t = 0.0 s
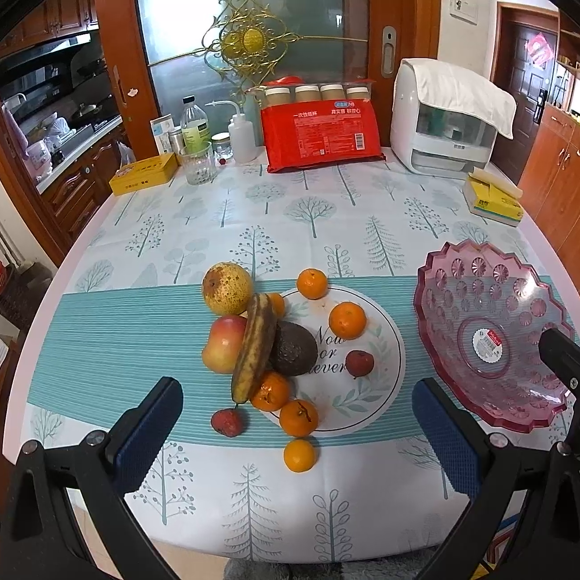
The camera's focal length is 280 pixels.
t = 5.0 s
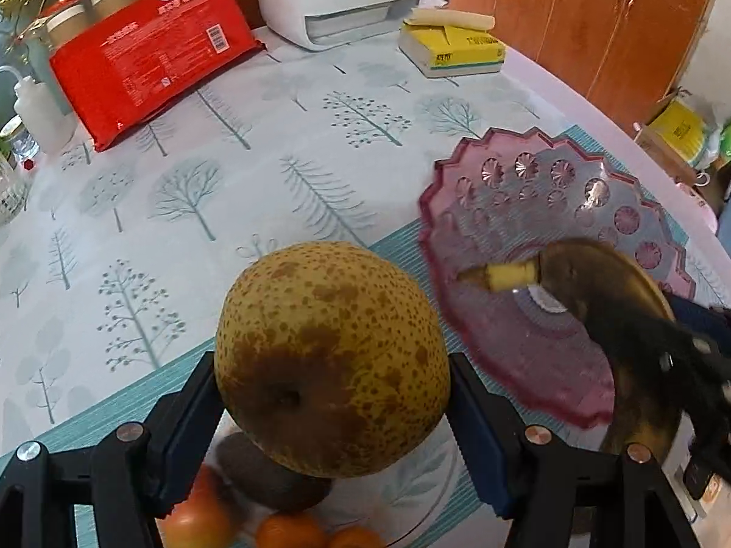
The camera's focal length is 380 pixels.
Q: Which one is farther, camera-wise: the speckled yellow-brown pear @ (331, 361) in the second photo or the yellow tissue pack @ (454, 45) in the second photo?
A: The yellow tissue pack.
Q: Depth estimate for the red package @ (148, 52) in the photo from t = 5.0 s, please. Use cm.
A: Approximately 38.8cm.
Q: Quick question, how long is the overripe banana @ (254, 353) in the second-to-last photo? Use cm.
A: Approximately 11.5cm.
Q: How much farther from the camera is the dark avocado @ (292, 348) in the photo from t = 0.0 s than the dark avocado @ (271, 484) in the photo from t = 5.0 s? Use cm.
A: 8.8cm.
